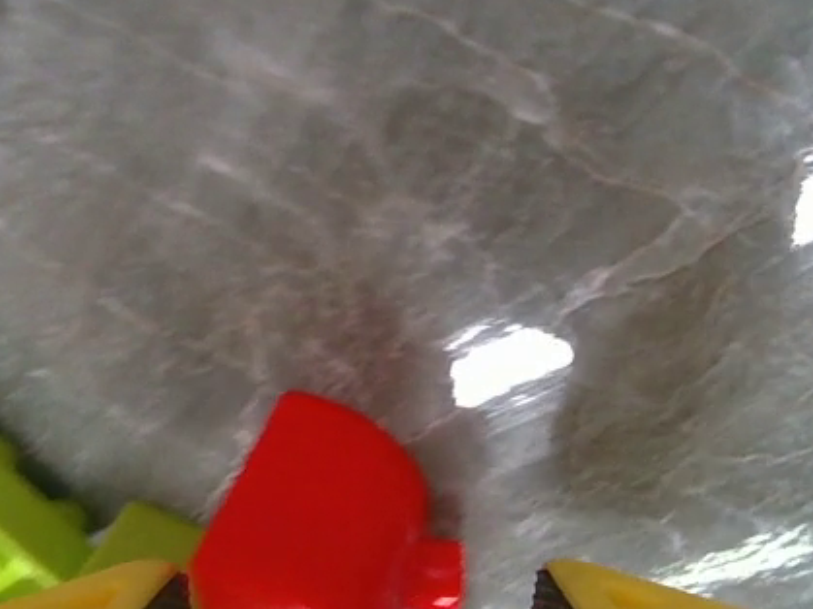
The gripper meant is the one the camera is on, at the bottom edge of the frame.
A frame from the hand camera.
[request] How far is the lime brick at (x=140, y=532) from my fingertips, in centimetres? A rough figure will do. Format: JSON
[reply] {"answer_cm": 4}
